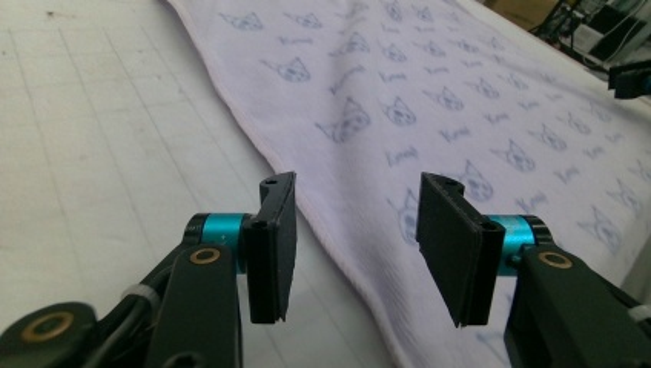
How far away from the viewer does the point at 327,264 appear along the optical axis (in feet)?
0.409

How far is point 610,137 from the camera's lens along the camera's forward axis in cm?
28.3

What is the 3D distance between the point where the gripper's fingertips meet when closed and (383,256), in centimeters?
3.2

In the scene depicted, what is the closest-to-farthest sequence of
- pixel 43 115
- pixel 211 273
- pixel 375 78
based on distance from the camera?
pixel 211 273 < pixel 43 115 < pixel 375 78

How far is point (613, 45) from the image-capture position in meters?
2.641

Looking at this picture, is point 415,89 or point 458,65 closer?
point 415,89

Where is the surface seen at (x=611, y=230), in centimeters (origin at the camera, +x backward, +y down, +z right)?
(-19.2, 2.7, 16.6)

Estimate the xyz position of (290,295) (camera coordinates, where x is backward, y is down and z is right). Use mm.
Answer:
(-113, 38, -12)

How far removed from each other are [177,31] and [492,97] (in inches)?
9.28

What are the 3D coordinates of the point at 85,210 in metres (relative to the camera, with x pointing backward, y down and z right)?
(-0.112, 0.009, -0.082)

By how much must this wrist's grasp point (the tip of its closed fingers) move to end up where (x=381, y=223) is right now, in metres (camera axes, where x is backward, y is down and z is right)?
(-0.031, 0.010, 0.015)

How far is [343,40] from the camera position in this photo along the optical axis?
260 millimetres

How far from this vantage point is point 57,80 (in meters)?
0.148

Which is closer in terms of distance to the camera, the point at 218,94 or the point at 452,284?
the point at 452,284

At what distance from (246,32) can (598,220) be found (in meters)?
0.250

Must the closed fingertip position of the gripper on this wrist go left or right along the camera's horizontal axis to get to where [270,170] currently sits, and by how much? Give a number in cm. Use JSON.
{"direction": "left", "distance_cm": 3.4}

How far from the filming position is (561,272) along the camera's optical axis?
64mm

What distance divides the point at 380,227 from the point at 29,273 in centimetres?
11.9

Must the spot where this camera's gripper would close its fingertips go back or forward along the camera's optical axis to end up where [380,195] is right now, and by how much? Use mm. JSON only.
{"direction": "forward", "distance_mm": 42}

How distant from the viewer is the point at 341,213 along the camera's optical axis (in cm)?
14.3

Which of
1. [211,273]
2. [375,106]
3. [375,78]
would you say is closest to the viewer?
[211,273]

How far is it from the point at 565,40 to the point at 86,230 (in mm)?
3387

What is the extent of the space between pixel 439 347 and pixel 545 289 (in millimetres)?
66

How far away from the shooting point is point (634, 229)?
201mm

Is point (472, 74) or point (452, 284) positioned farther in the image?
point (472, 74)

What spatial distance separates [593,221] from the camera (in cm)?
19.3

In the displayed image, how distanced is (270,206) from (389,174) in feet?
0.323
